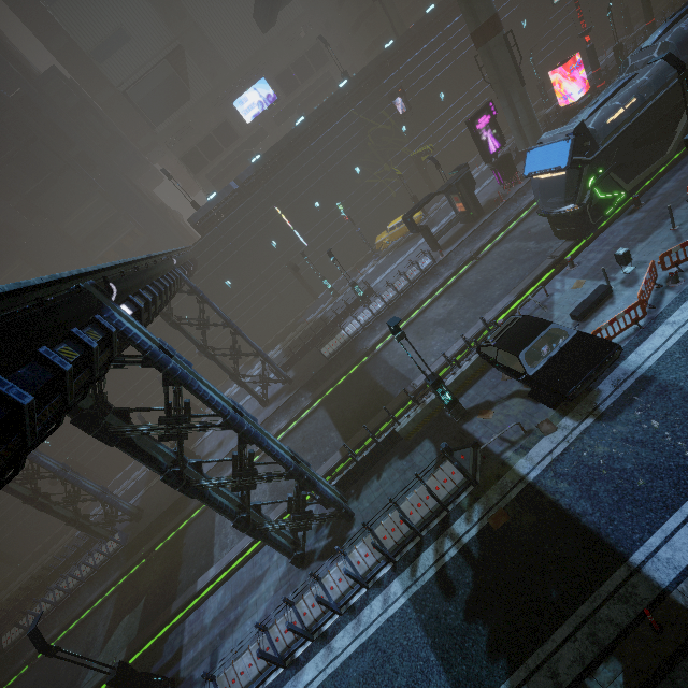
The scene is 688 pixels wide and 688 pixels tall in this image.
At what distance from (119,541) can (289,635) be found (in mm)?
19344

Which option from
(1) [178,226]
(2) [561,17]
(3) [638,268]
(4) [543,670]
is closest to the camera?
(4) [543,670]

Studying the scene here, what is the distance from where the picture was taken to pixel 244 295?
3588cm

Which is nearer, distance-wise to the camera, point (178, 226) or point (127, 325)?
point (127, 325)

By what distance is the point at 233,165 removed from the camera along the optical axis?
45.4m

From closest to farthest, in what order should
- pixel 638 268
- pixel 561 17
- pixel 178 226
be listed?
1. pixel 638 268
2. pixel 561 17
3. pixel 178 226

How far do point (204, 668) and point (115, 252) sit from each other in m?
45.0

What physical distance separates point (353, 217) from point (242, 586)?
33245mm

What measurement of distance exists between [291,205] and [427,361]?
23609 mm

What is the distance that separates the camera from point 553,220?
18047mm

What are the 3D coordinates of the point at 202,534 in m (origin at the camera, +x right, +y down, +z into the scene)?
(-8.71, 11.76, 21.20)

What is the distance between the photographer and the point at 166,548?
22.7 m

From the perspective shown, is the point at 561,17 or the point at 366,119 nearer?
the point at 366,119

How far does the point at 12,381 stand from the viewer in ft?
16.3

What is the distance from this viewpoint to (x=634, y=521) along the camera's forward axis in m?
8.31

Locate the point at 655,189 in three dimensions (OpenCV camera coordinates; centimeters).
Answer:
(1480, -734, 1636)

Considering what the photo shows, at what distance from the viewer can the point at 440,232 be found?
27062mm

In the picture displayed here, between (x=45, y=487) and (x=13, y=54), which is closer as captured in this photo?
(x=45, y=487)

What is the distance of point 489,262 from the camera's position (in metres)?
23.1

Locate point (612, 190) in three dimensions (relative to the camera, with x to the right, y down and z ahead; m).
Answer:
(12.95, -7.40, 16.61)

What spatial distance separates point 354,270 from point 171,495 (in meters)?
26.3

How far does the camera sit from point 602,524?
341 inches

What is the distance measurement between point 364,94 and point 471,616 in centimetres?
4113
